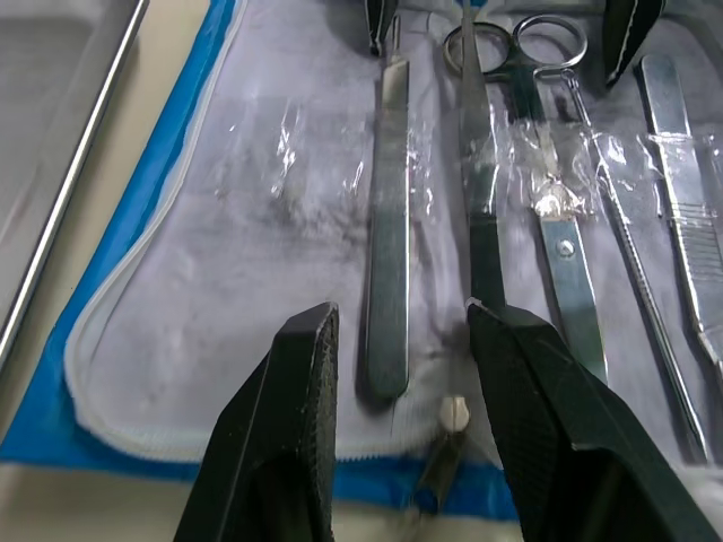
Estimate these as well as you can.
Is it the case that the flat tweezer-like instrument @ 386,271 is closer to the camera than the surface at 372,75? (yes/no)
yes
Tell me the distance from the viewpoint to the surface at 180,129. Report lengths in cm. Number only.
13.5
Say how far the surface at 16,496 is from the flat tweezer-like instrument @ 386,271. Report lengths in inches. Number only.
3.8
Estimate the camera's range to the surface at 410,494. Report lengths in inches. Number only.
3.6
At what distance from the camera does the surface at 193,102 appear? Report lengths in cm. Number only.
14.0
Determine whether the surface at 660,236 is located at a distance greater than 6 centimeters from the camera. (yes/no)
yes
